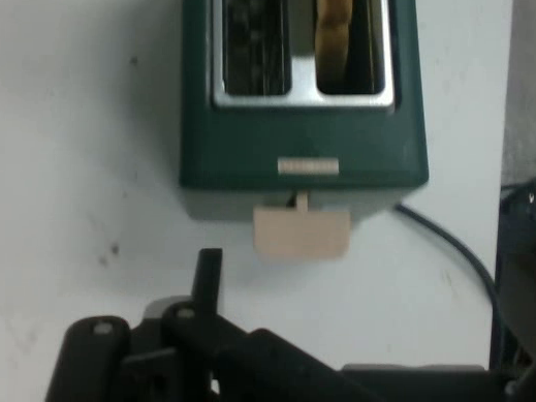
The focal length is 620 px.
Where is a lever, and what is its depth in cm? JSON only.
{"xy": [302, 232], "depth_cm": 31.9}
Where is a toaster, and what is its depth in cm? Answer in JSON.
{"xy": [233, 149], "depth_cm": 31.2}
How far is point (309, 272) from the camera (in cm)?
46.0
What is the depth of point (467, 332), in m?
0.455
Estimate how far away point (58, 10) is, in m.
0.498
